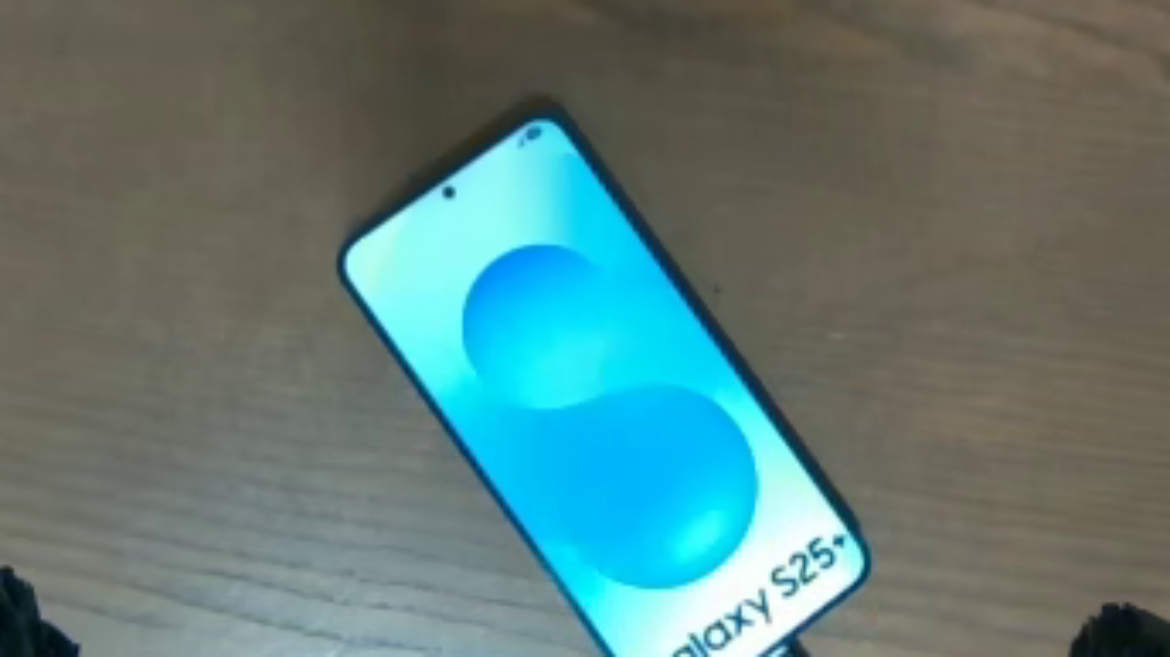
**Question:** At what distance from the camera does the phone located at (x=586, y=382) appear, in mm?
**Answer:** Roughly 299 millimeters.

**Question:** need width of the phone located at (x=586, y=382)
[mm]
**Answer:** Roughly 75 millimeters.

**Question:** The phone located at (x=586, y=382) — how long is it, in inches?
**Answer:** Roughly 6.2 inches.

